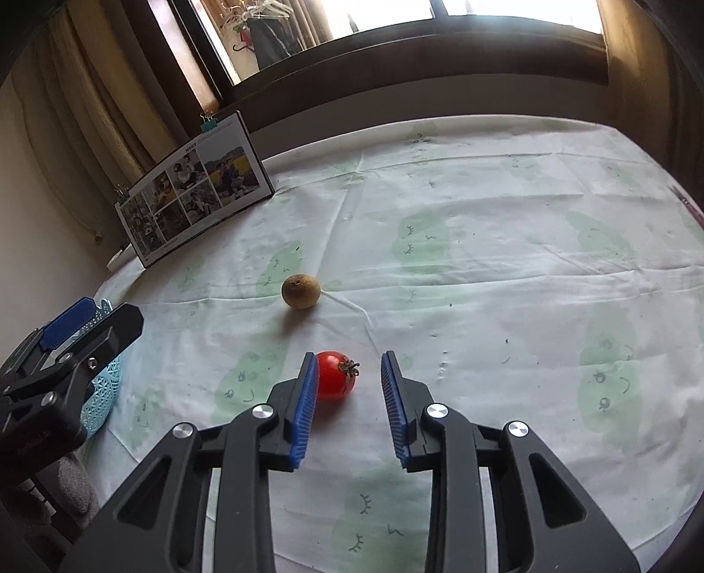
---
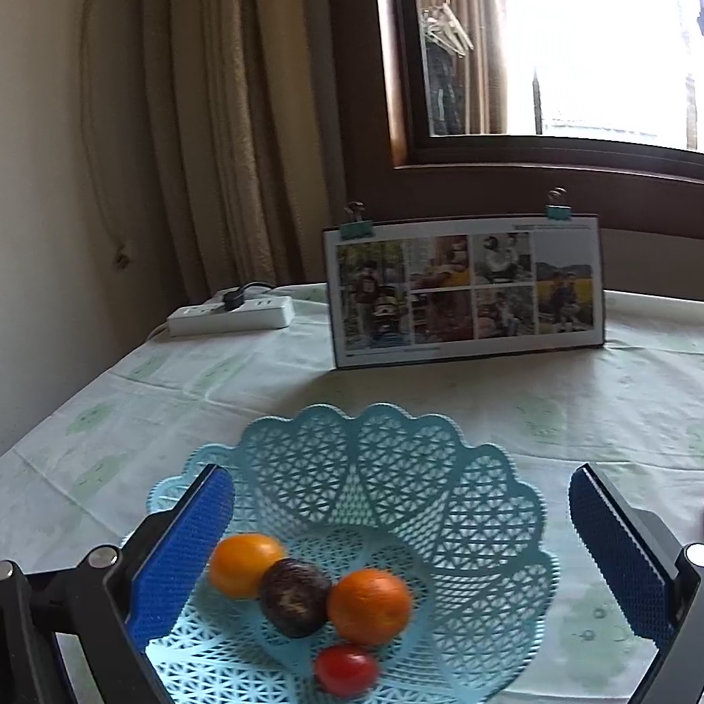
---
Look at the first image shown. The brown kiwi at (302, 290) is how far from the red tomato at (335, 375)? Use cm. About 7.1 cm
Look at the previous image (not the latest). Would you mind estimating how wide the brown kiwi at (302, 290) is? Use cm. About 2.9 cm
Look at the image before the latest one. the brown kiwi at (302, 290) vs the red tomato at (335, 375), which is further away The brown kiwi
